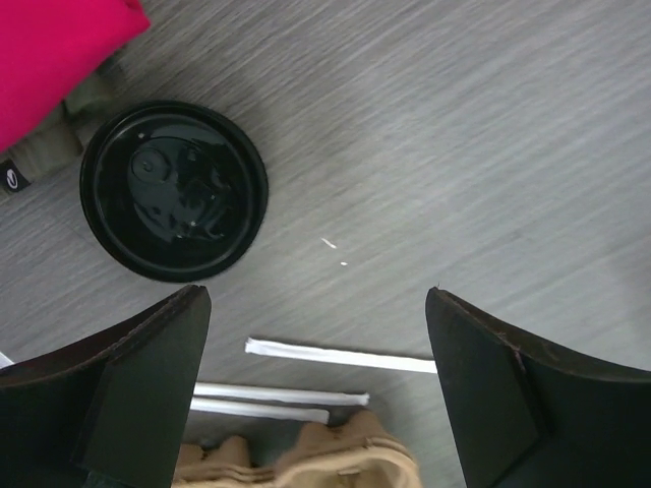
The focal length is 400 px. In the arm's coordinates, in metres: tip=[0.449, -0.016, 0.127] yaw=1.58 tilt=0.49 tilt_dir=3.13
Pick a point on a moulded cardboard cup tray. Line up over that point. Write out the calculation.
Moulded cardboard cup tray: at (305, 463)
Spot straight below the gripper: (317, 211)
Error right in the image ≈ -0.007 m
Error up in the image ≈ -0.160 m
Image right, in the arm's axes = (cos(yaw), sin(yaw)) = (cos(1.58), sin(1.58)) = (-0.009, 1.000)
Image up, in the arm's axes = (-sin(yaw), cos(yaw)) = (-1.000, -0.009)
Move = error right · image right + error up · image up = -0.007 · (-0.009, 1.000) + (-0.160) · (-1.000, -0.009) = (0.160, -0.006) m
Target = tip + move = (0.449, -0.016) + (0.160, -0.006) = (0.609, -0.022) m
Length of the move = √(0.160² + (-0.006)²) = 0.160 m
Lined up before moving (within 0.02 m)? 0.160 ≥ 0.02, so no
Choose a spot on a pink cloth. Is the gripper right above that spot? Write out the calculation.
Pink cloth: at (61, 51)
Spot straight below the gripper: (317, 211)
Error right in the image ≈ -0.099 m
Error up in the image ≈ 0.085 m
Image right, in the arm's axes = (cos(yaw), sin(yaw)) = (cos(1.58), sin(1.58)) = (-0.009, 1.000)
Image up, in the arm's axes = (-sin(yaw), cos(yaw)) = (-1.000, -0.009)
Move = error right · image right + error up · image up = -0.099 · (-0.009, 1.000) + 0.085 · (-1.000, -0.009) = (-0.084, -0.100) m
Target = tip + move = (0.449, -0.016) + (-0.084, -0.100) = (0.365, -0.116) m
Length of the move = √((-0.084)² + (-0.100)²) = 0.131 m
Lined up (within 0.02 m)? 0.131 ≥ 0.02, so no
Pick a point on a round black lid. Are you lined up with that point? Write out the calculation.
Round black lid: at (175, 189)
Spot straight below the gripper: (317, 211)
Error right in the image ≈ -0.074 m
Error up in the image ≈ 0.022 m
Image right, in the arm's axes = (cos(yaw), sin(yaw)) = (cos(1.58), sin(1.58)) = (-0.009, 1.000)
Image up, in the arm's axes = (-sin(yaw), cos(yaw)) = (-1.000, -0.009)
Move = error right · image right + error up · image up = -0.074 · (-0.009, 1.000) + 0.022 · (-1.000, -0.009) = (-0.021, -0.074) m
Target = tip + move = (0.449, -0.016) + (-0.021, -0.074) = (0.428, -0.090) m
Length of the move = √((-0.021)² + (-0.074)²) = 0.077 m
Lined up (within 0.02 m)? 0.077 ≥ 0.02, so no
